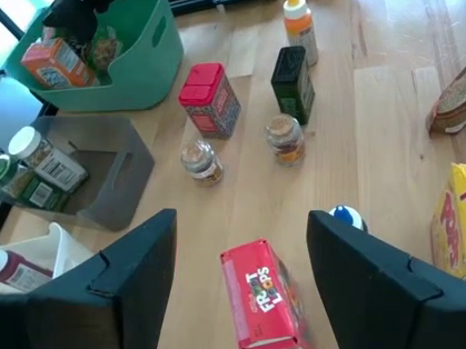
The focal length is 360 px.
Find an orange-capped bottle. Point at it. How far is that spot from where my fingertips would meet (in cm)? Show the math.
Where the fingertips would meet: pixel (241, 225), depth ≈ 11.0 cm
Orange-capped bottle: pixel (297, 12), depth ≈ 44.2 cm
Forward = object depth − fingertip depth = 44.2 − 11.0 = 33.2 cm
Right of the fingertips ≈ 10.0 cm
Down from the fingertips ≈ -20.4 cm
Total distance = √(forward² + right² + down²) = √(33.2² + 10.0² + (-20.4)²) = 40.2 cm
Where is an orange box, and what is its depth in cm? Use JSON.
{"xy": [52, 62], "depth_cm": 55.8}
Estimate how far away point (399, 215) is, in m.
0.359
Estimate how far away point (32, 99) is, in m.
2.386
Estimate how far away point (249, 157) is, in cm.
46.3
